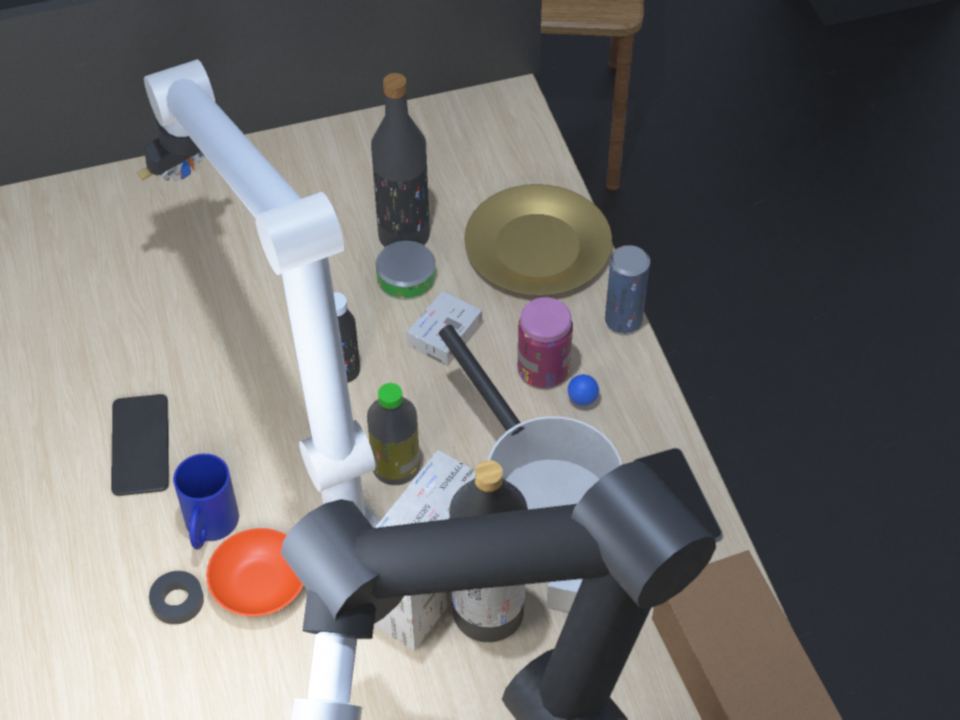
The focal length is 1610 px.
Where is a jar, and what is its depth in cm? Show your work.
Location: (544, 342)
Opposite edges: (543, 387), (546, 297)
Size in pixels = √((546 - 543)² + (387 - 297)²) = 90 px
Real size ≈ 12.6 cm
Distance = focal length × real size / size in pixels = 1610 × 12.6 / 90 = 225.4 cm
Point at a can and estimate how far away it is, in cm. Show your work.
Location: (405, 269)
Opposite edges: (376, 270), (435, 270)
Size in pixels = 435 - 376 = 59 px
Real size ≈ 8.3 cm
Distance = focal length × real size / size in pixels = 1610 × 8.3 / 59 = 226.5 cm
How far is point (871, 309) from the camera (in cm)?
324.4
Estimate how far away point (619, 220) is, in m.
3.39
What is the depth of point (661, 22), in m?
3.77
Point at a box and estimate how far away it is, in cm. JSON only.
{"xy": [439, 317], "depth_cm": 221.3}
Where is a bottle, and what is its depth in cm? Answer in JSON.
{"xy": [393, 436], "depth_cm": 199.6}
